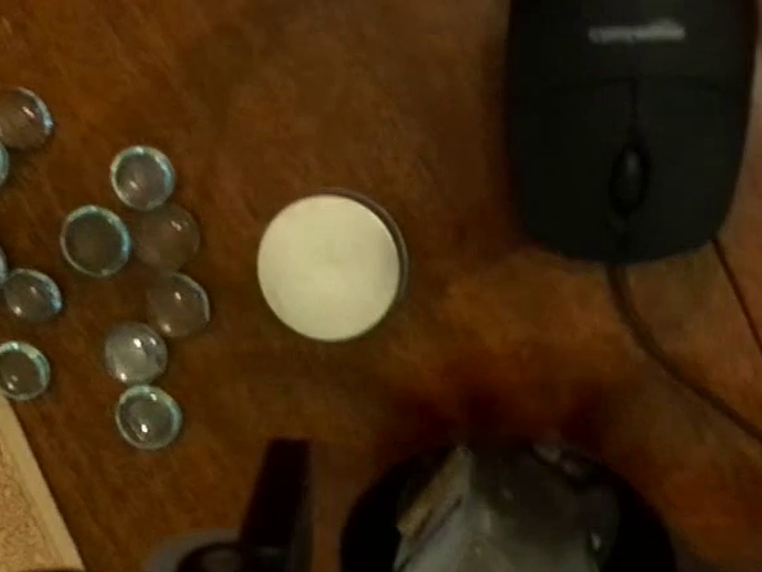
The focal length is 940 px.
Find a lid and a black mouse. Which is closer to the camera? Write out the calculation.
Lid: at (331, 268), depth: about 27.9 cm
Black mouse: at (633, 104), depth: about 23.0 cm
Comparison: 23.0 < 27.9
Answer: black mouse
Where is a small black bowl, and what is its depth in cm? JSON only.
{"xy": [645, 553], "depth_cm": 26.8}
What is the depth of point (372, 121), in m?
0.27
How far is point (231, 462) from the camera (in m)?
0.30
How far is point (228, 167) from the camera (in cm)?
27.7
